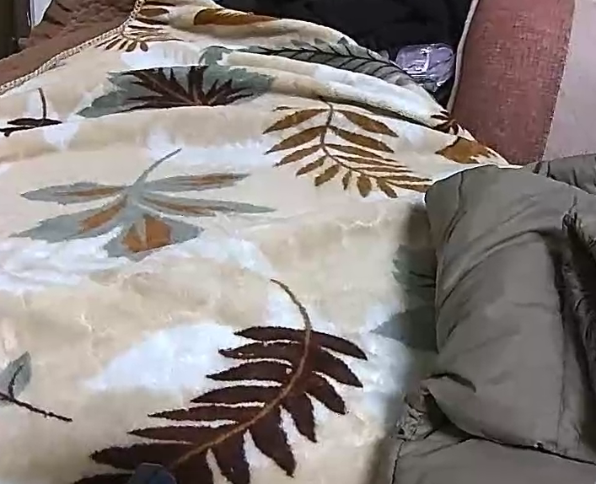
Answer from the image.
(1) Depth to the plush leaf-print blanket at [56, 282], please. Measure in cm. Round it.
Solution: Roughly 27 cm.
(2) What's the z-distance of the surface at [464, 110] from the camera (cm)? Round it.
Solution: Roughly 54 cm.
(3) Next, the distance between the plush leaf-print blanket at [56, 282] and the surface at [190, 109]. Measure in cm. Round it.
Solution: Roughly 21 cm.
